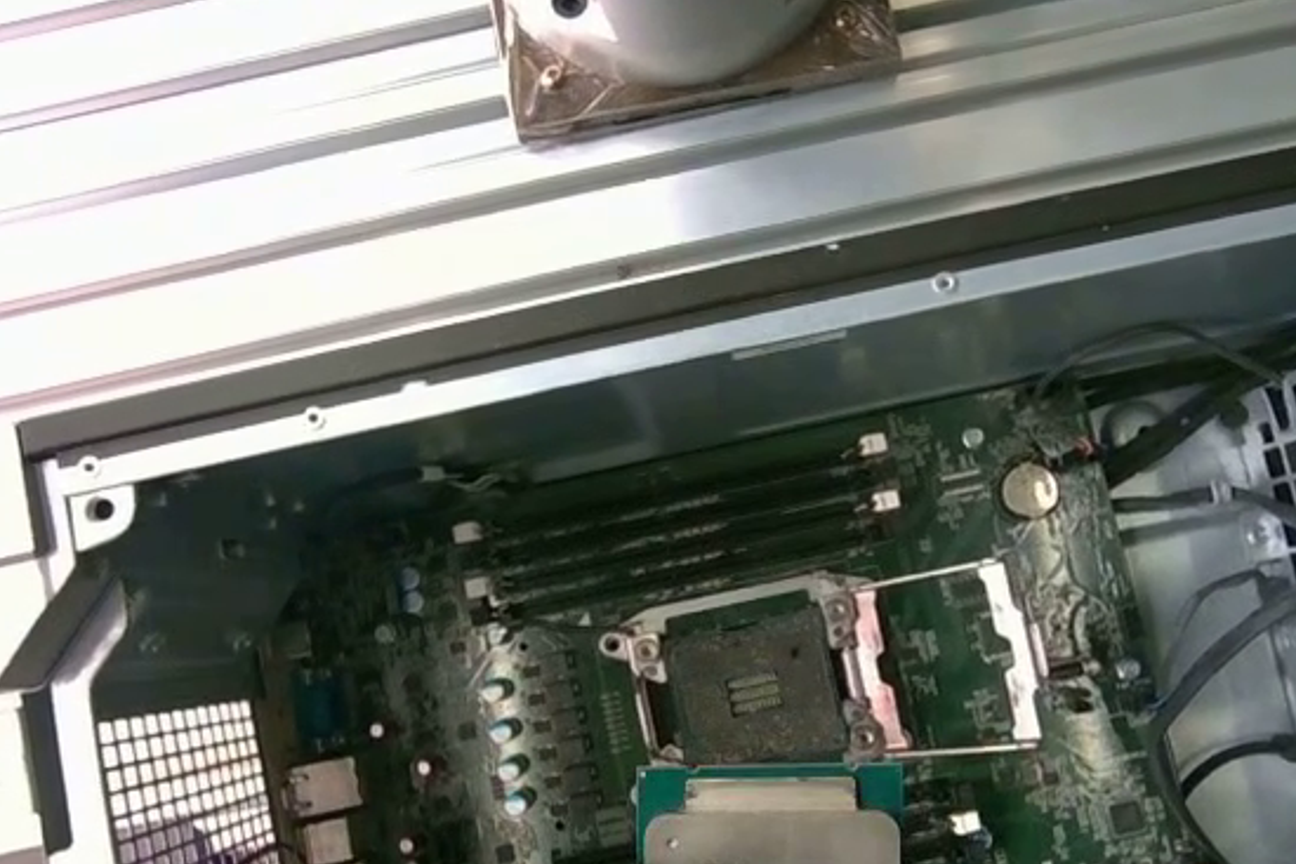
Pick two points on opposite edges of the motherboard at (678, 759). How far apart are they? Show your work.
Real size ~ 30.1 cm
Opposite edges: (300, 819), (1150, 685)
Size in the image = sqrt((1150 - 300)**2 + (819 - 685)**2) = 860 px
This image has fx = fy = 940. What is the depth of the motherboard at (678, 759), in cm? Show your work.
Depth = focal length * real size / size in the image = 940 * 30.1 / 860 = 32.9 cm
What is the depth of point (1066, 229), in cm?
19.9
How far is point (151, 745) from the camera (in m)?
0.253
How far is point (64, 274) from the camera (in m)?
0.374
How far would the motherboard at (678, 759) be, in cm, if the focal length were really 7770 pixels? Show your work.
Depth = focal length * real size / size in the image = 7770 * 30.1 / 860 = 271.9 cm
